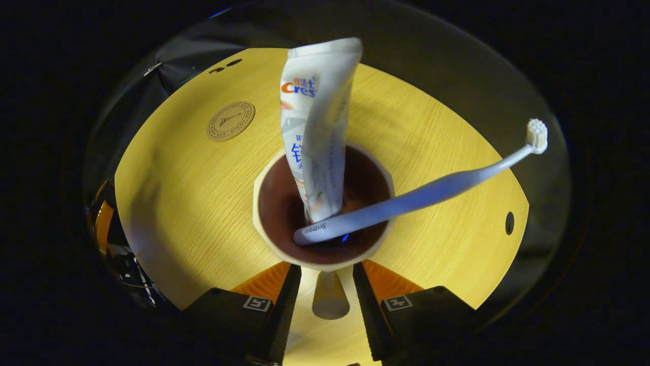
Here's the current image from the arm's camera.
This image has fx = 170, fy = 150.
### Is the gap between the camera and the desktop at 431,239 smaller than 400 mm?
Yes

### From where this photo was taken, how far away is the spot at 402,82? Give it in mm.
Looks like 235 mm.

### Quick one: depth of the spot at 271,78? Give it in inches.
9.3 in from the camera.

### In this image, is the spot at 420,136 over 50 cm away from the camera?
No

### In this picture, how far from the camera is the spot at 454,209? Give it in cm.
I'd estimate 17.3 cm.

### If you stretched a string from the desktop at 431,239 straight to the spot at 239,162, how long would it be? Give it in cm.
Somewhere around 27.2 cm.

